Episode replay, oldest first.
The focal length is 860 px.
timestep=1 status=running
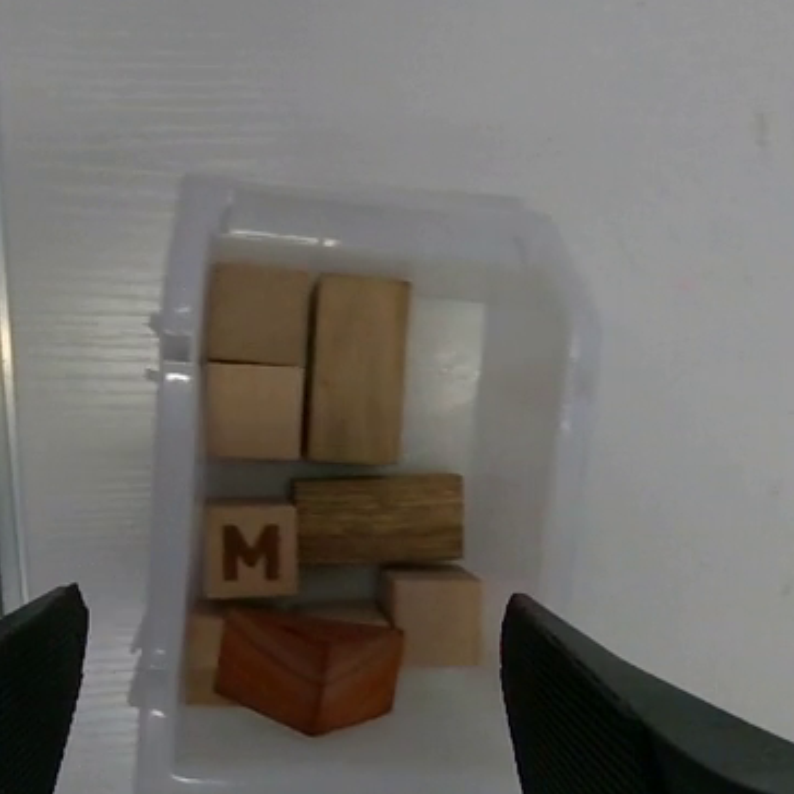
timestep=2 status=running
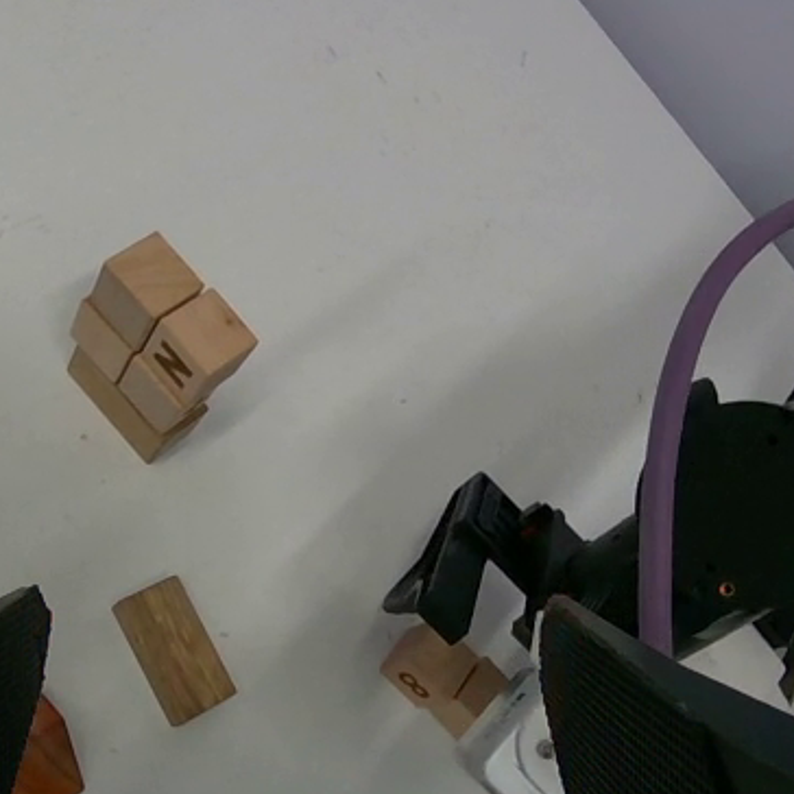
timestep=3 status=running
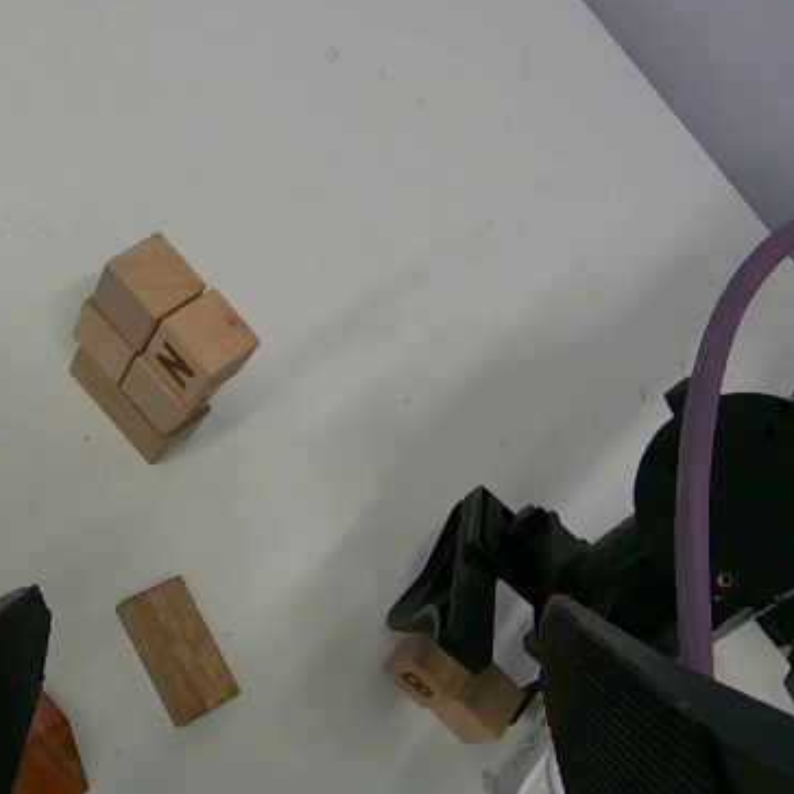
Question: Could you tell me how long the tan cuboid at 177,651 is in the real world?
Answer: 59 millimeters

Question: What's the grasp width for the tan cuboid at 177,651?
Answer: 32 millimeters

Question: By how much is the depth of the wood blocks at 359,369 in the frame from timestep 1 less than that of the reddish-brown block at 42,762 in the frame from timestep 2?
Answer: 54 millimeters

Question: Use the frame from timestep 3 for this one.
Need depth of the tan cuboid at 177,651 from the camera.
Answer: 370 millimeters

